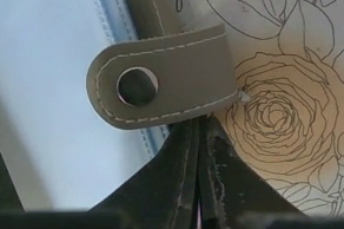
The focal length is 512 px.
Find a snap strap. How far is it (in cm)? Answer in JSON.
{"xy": [156, 85], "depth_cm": 13.2}
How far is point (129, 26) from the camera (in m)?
0.146
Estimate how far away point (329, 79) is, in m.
0.144
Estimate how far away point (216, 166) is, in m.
0.101
